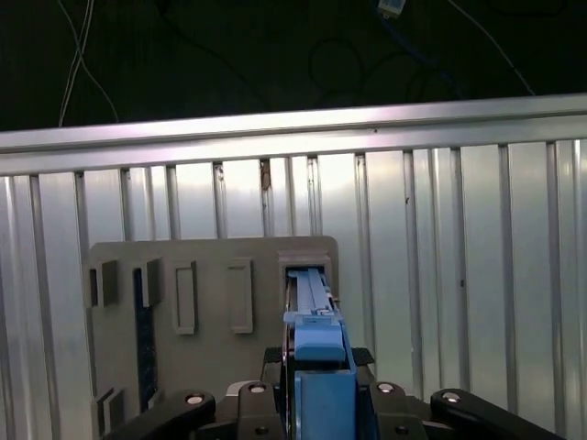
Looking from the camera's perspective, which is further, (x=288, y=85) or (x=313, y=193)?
(x=288, y=85)

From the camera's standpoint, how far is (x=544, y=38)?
1114mm

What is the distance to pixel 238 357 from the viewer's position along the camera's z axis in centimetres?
30.1

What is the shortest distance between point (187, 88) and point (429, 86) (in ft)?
2.479

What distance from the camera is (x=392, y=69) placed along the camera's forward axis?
1.122 meters

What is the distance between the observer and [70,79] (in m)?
1.143

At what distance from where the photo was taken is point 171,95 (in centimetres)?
114.1

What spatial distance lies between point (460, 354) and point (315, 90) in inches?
38.56

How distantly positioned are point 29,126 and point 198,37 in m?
0.610

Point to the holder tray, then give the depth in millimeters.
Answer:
[212, 266], 300 millimeters

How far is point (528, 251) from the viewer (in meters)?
0.303

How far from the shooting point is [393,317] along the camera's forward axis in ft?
1.009

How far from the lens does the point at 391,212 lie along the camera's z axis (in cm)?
30.5

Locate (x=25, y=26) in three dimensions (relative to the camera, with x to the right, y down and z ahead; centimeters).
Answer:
(-84.2, -62.7, 114.0)

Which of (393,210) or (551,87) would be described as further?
(551,87)

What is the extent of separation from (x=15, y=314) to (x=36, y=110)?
43.47 inches

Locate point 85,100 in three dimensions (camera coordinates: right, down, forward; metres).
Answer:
(-0.652, -0.393, 1.144)

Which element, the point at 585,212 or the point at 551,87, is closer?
the point at 585,212

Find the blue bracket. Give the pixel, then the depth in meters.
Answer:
[316, 373], 0.122 meters
